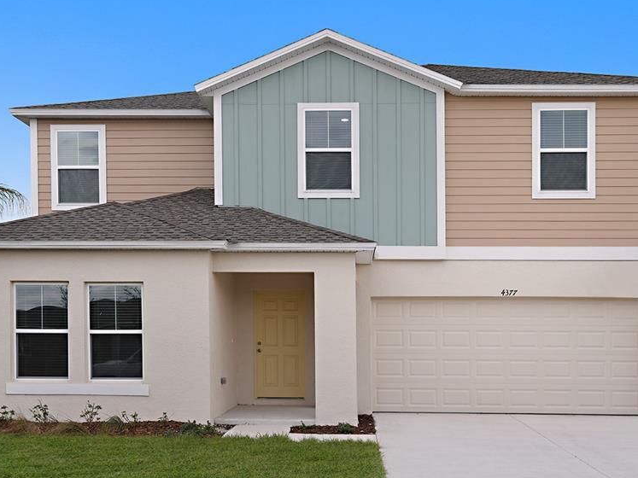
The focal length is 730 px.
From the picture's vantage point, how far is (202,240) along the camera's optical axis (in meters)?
11.2

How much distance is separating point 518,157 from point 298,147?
4067 mm

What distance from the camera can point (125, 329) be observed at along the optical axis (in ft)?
37.7

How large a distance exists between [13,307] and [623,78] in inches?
463

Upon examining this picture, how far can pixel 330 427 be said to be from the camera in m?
11.4

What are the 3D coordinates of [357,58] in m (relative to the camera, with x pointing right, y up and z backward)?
(0.70, 3.30, -13.23)

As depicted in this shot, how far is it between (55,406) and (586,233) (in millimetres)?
9621

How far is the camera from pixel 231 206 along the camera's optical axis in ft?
43.9

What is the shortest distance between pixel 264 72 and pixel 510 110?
15.1 ft

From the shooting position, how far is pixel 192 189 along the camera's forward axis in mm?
14632

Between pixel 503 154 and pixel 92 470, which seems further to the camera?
pixel 503 154

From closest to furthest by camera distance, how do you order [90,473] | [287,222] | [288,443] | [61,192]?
[90,473]
[288,443]
[287,222]
[61,192]

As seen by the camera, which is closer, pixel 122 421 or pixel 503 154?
pixel 122 421

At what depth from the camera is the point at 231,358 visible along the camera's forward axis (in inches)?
522

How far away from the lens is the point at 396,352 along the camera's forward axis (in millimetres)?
13602

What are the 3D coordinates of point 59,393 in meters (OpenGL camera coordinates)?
(-4.02, -2.38, -11.42)

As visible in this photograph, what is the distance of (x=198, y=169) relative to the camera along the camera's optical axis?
1481 cm

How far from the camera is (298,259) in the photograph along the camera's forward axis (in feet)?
38.6

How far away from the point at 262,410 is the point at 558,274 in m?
5.91

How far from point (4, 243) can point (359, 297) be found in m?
6.08

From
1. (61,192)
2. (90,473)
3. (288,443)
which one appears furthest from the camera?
(61,192)

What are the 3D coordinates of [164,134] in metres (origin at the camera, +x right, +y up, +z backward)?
(-3.14, 2.13, -14.84)
